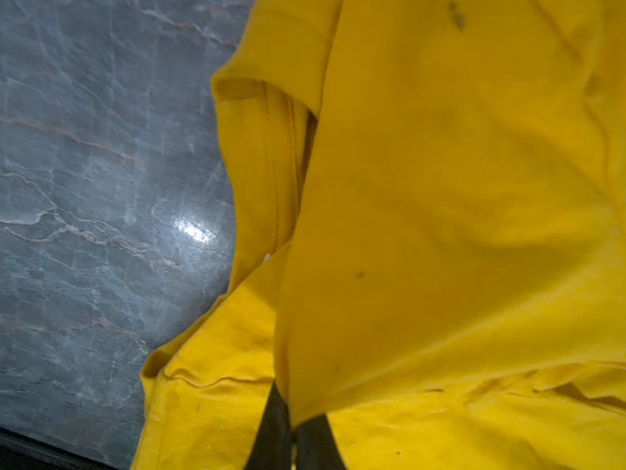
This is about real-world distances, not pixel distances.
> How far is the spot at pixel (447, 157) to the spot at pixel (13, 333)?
Approx. 226 millimeters
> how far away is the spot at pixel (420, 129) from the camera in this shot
Approx. 100 millimeters
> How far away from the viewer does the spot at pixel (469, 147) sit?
Approx. 104 millimeters
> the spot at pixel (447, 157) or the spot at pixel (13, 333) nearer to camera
The spot at pixel (447, 157)
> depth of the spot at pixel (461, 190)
Approx. 107 millimeters
